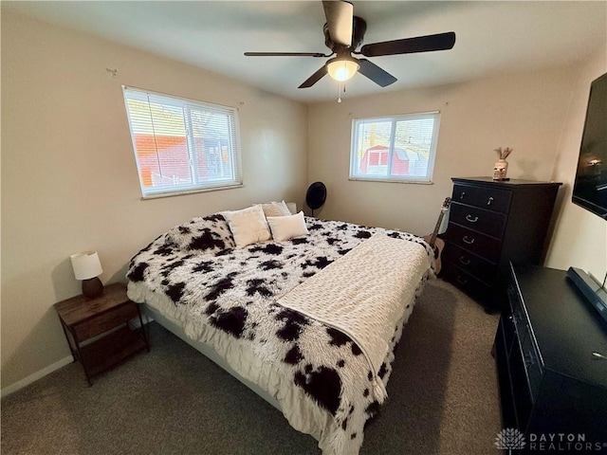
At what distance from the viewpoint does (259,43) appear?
184 cm

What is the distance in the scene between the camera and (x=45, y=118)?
1.59 m

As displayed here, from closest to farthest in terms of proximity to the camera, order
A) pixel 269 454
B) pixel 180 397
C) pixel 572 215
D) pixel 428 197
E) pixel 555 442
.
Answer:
pixel 555 442
pixel 269 454
pixel 180 397
pixel 572 215
pixel 428 197

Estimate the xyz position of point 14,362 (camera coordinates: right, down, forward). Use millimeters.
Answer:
(-1960, 917, 1620)

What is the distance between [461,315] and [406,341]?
2.50 ft

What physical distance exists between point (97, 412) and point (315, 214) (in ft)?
11.3

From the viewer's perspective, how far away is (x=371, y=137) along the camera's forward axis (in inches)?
140

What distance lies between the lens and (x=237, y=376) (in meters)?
1.47

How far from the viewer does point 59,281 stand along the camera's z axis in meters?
1.75

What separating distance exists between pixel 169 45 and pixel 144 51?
0.28 metres

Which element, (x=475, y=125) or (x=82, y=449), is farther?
(x=475, y=125)

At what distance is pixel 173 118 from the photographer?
2314 millimetres

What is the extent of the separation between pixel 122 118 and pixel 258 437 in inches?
96.8

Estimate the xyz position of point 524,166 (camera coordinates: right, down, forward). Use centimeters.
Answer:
(240, -67, 260)

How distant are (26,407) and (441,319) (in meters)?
3.16

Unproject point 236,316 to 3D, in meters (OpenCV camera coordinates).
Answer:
(-0.36, 0.47, 1.27)

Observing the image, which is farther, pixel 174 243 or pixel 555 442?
pixel 174 243

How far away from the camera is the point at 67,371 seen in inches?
70.2

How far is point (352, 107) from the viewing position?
352cm

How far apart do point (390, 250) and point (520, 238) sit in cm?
124

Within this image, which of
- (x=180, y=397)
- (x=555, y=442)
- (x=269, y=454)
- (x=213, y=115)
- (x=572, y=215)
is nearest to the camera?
(x=555, y=442)

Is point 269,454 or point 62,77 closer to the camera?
point 269,454

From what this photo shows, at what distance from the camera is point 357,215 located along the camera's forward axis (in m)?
3.87
